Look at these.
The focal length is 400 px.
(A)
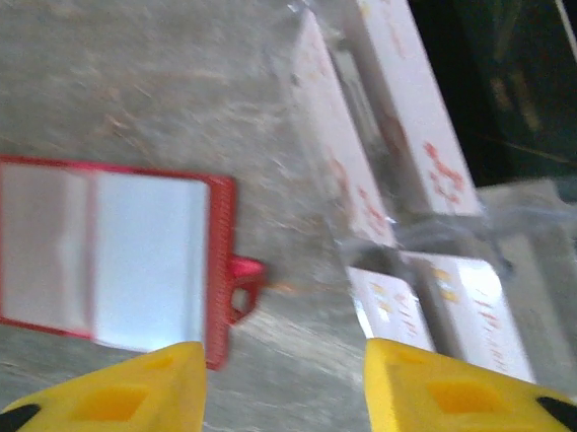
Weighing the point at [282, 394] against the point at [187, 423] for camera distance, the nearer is the point at [187, 423].
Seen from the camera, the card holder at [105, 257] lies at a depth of 22.6 centimeters.
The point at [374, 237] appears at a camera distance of 15.3 centimeters.
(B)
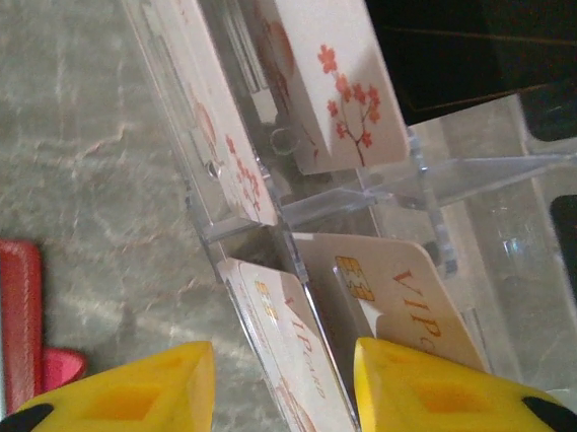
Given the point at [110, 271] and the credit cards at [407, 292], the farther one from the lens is the point at [110, 271].
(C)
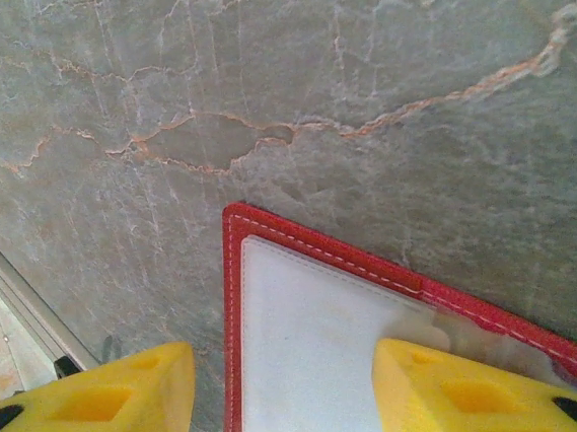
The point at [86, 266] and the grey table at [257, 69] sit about 17.6 centimeters from each other.
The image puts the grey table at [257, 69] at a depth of 9.4 centimeters.
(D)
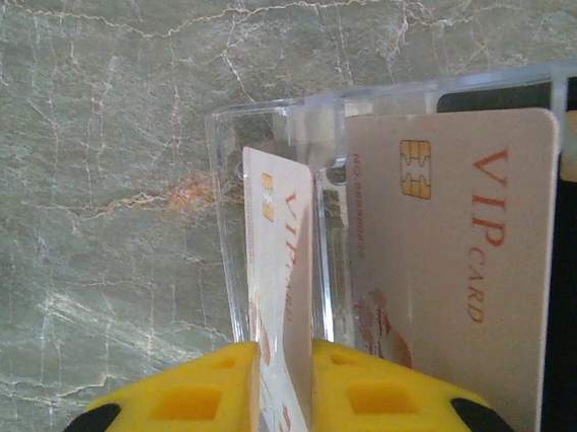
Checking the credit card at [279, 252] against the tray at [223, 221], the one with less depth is the credit card.
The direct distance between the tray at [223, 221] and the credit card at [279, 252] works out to 4.4 centimeters.
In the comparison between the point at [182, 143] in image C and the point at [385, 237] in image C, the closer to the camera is the point at [385, 237] in image C.
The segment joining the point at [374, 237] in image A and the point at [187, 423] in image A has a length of 9.7 centimeters.
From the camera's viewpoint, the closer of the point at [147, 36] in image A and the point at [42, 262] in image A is the point at [147, 36] in image A.
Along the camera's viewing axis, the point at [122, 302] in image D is 13.3 centimeters out.
